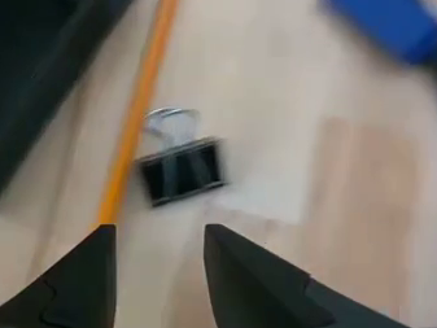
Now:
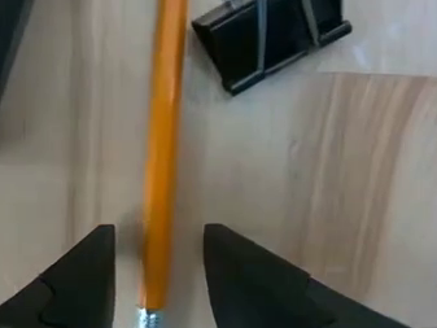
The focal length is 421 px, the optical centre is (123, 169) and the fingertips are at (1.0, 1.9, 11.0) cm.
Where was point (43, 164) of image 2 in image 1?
[25, 227]
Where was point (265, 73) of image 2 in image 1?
[173, 198]
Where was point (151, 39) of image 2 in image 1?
[109, 158]
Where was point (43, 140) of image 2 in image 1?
[28, 213]
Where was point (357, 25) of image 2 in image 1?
[234, 183]
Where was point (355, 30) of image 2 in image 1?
[232, 185]
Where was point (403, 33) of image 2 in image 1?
[262, 192]
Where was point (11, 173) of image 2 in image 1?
[4, 228]
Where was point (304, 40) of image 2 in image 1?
[198, 184]
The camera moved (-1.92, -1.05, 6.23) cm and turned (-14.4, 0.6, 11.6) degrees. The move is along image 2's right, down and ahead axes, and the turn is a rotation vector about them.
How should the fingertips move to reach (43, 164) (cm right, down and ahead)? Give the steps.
Match in image 1: (25, 227)
Lens distortion: small
Corrected for the turn = (25, 227) rotated by (14.4, -0.6, -11.6) degrees = (24, 140)
Shift in y = 140 − 164 = -24 px
Pixels from centre = 140 − 169 = -29 px
Depth = (focal length × move down − pixels from centre × move ahead) / shift = (421 × (-1.05) − (-29) × 6.23) / (-24) = (-442.05 − (-180.67)) / (-24) = -261.38 / (-24) = 10.9 cm
Right of the camera = (x − centre x) × depth / focal length = (43 − 123) × 10.9 / 421 = -2.1 cm
Down from the camera = (y − centre y) × depth / focal length = (164 − 169) × 10.9 / 421 = -0.1 cm
Offset = (right, down, depth) − fingertips = (-2.1, -0.1, 10.9) − (1.0, 1.9, 11.0) = (-3.1, -2.0, -0.1) cm
Between the fingers? no
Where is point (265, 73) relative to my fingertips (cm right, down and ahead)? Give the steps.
Match in image 1: (173, 198)
Lens distortion: small
Corrected for the turn = (173, 198) rotated by (14.4, -0.6, -11.6) degrees = (163, 82)
Shift in x = 163 − 265 = -102 px
Pixels from centre = 163 − 123 = 40 px
Depth = (focal length × move right − pixels from centre × move ahead) / shift = (421 × (-1.92) − 40 × 6.23) / (-102) = (-808.32 − 249.2) / (-102) = -1057.52 / (-102) = 10.4 cm
Right of the camera = (x − centre x) × depth / focal length = (265 − 123) × 10.4 / 421 = 3.5 cm
Down from the camera = (y − centre y) × depth / focal length = (73 − 169) × 10.4 / 421 = -2.4 cm
Offset = (right, down, depth) − fingertips = (3.5, -2.4, 10.4) − (1.0, 1.9, 11.0) = (2.5, -4.3, -0.6) cm
Between the fingers? no
